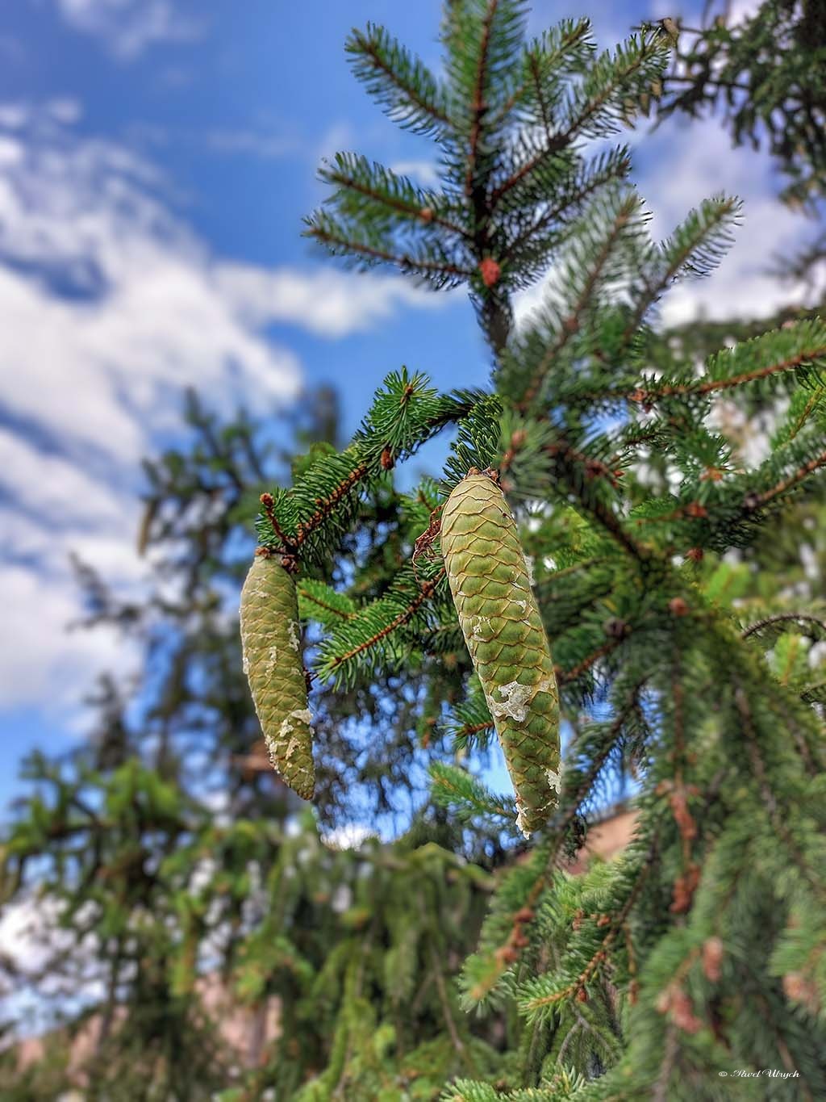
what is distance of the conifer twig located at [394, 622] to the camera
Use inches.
19 inches.

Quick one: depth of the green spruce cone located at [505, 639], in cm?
36 centimetres.

